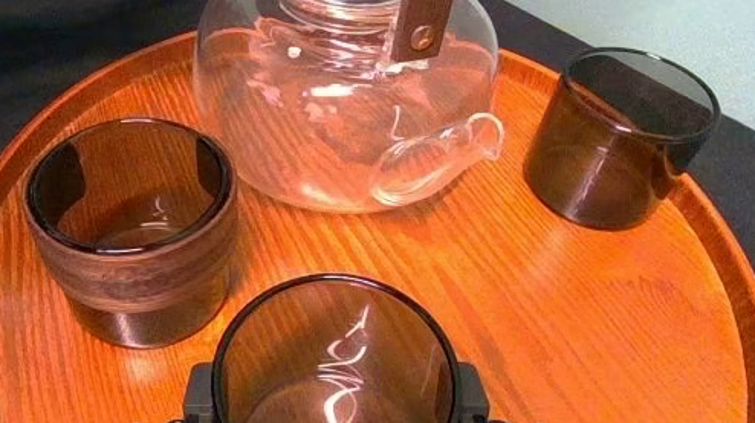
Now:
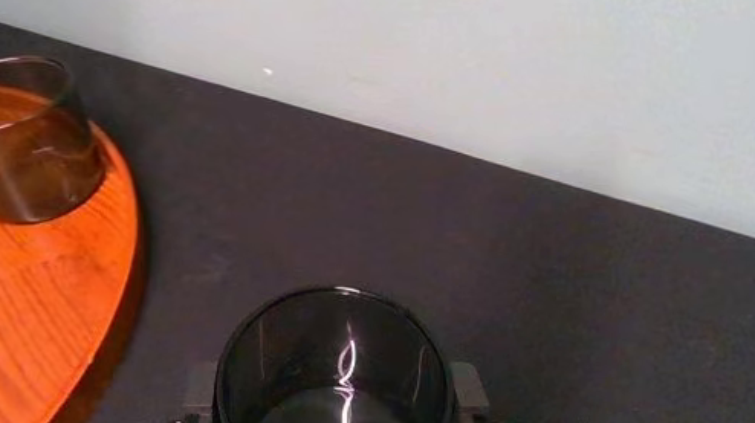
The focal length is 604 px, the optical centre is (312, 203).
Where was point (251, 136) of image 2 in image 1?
out of view
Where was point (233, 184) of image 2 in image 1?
out of view
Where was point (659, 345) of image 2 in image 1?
out of view
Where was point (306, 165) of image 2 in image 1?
out of view
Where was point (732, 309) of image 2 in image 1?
out of view
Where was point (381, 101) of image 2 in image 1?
out of view
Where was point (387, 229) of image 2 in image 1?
out of view
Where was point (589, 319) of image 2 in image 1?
out of view
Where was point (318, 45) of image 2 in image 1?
out of view
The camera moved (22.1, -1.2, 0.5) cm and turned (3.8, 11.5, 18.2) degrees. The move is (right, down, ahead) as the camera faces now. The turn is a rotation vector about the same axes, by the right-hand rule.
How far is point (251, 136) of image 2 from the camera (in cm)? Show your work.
In image 1: out of view, so can't triangulate
Depth ≈ 36.3 cm
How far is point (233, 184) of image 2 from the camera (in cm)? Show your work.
In image 1: out of view, so can't triangulate
Depth ≈ 32.9 cm
